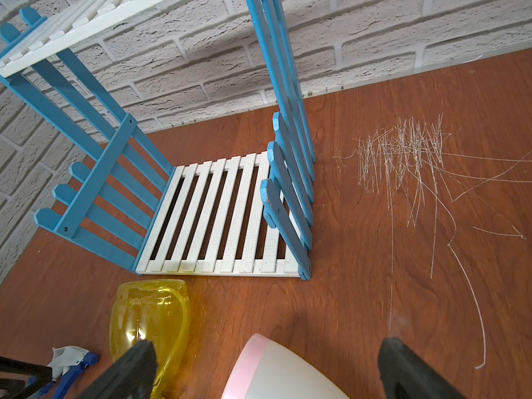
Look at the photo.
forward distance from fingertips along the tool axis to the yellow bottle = 15.1 cm
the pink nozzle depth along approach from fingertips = 6.0 cm
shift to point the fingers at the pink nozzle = left 2.6 cm and down 11.8 cm
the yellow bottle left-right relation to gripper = left
